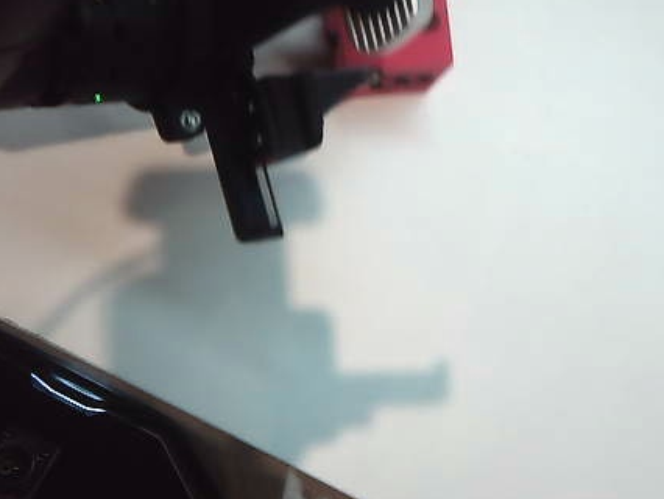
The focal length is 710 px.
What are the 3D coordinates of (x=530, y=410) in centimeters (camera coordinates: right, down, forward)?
(10.6, 8.6, 37.2)

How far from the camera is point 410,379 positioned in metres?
0.365

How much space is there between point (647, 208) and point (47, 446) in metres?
0.834

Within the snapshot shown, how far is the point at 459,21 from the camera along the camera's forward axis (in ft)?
1.246

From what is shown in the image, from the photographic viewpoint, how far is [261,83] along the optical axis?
0.249 meters

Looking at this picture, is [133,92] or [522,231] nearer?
[133,92]

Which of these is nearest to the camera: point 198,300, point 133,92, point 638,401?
point 133,92

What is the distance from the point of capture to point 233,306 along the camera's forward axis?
1.174 feet

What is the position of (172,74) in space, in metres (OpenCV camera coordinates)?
(-0.052, -0.057, 0.235)

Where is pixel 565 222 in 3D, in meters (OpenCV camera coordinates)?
(0.127, -0.015, 0.380)

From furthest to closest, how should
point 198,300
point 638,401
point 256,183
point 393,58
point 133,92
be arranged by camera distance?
point 638,401, point 198,300, point 393,58, point 256,183, point 133,92

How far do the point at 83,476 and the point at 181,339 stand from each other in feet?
2.334

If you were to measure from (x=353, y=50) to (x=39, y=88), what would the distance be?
15.2 cm

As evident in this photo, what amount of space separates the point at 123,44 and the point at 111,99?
0.023m

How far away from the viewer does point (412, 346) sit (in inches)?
14.43

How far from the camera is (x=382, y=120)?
0.372 m

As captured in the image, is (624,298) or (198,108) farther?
(624,298)

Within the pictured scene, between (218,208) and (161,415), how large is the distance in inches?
29.27

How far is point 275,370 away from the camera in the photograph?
0.358 meters

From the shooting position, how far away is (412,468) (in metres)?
0.363

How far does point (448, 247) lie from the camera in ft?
1.220

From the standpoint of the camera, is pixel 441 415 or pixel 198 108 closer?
pixel 198 108

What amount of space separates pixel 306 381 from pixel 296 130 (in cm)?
14.9
